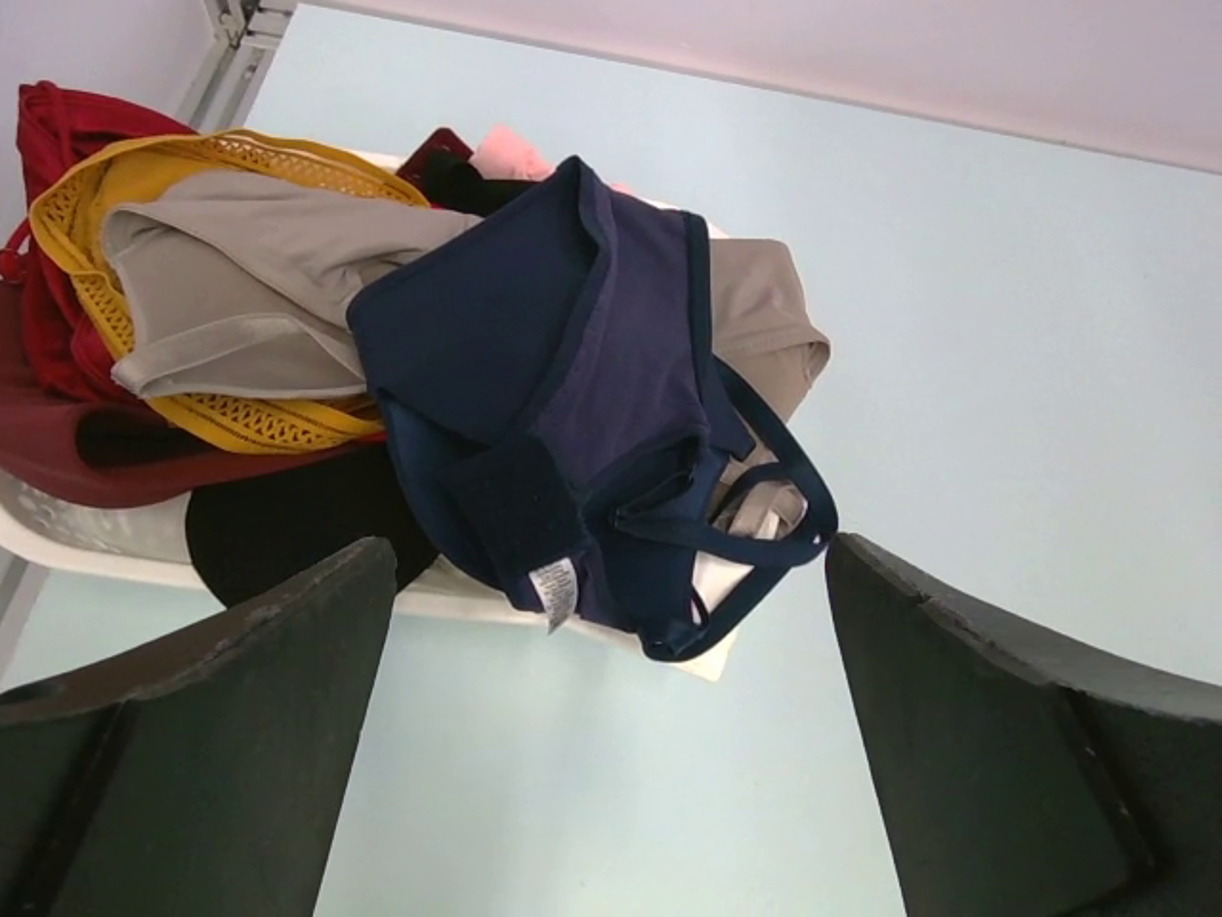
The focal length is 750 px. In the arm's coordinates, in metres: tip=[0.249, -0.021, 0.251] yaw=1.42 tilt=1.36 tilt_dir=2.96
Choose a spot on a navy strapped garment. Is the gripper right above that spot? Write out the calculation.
Navy strapped garment: at (562, 409)
Spot straight below the gripper: (546, 729)
Offset right in the picture: about -0.006 m (measured in the arm's xy plane; from this camera angle, the point appears right of the landing spot)
Offset up in the picture: about 0.085 m
Picture right, in the arm's axes = (cos(yaw), sin(yaw)) = (cos(1.42), sin(1.42)) = (0.150, 0.989)
Picture up, in the arm's axes = (-sin(yaw), cos(yaw)) = (-0.989, 0.150)
Move = offset right * picture right + offset up * picture up = -0.006 * (0.150, 0.989) + 0.085 * (-0.989, 0.150) = (-0.085, 0.007) m
New position = tip + move = (0.249, -0.021) + (-0.085, 0.007) = (0.164, -0.014) m
Length of the move = sqrt((-0.085)^2 + 0.007^2) = 0.085 m
Lined up (within 0.02 m)? 0.085 >= 0.02, so no
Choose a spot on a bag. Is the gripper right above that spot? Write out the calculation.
Bag: at (65, 125)
Spot straight below the gripper: (546, 729)
Offset right in the picture: about -0.222 m
Offset up in the picture: about 0.222 m
Picture right, in the arm's axes = (cos(yaw), sin(yaw)) = (cos(1.42), sin(1.42)) = (0.150, 0.989)
Picture up, in the arm's axes = (-sin(yaw), cos(yaw)) = (-0.989, 0.150)
Move = offset right * picture right + offset up * picture up = -0.222 * (0.150, 0.989) + 0.222 * (-0.989, 0.150) = (-0.253, -0.186) m
New position = tip + move = (0.249, -0.021) + (-0.253, -0.186) = (-0.004, -0.207) m
Length of the move = sqrt((-0.253)^2 + (-0.186)^2) = 0.314 m
Lined up (within 0.02 m)? 0.314 >= 0.02, so no
